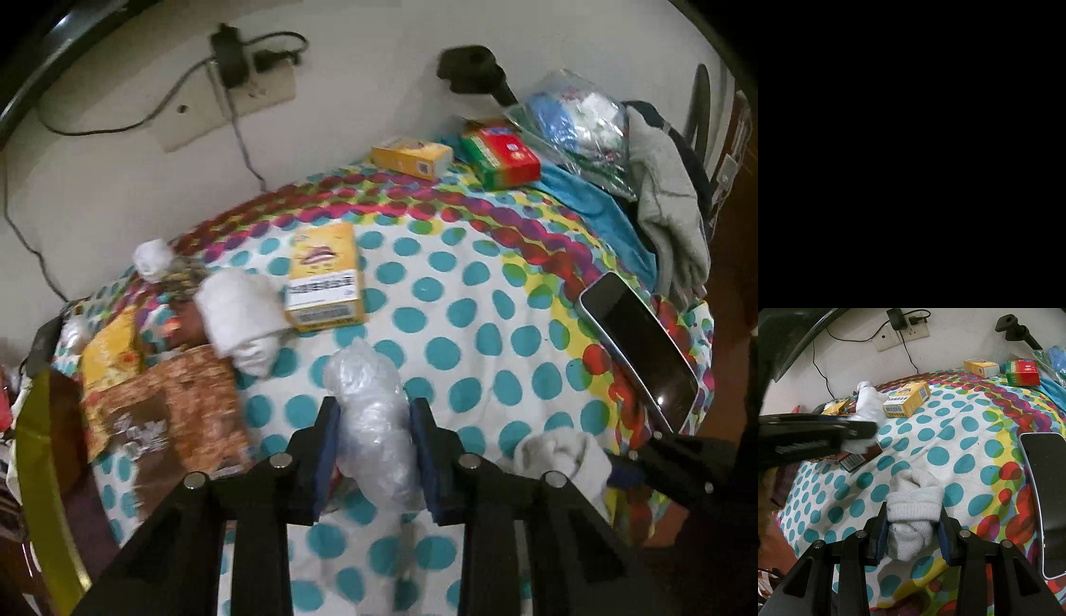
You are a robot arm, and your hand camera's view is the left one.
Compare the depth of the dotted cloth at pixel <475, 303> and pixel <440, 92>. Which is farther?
Pixel <440, 92>

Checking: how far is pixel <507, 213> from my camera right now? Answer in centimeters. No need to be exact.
26 cm

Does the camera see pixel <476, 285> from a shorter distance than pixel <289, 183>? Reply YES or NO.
YES

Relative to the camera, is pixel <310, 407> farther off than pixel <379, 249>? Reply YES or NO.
NO

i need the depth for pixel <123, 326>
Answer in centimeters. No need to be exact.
20 cm

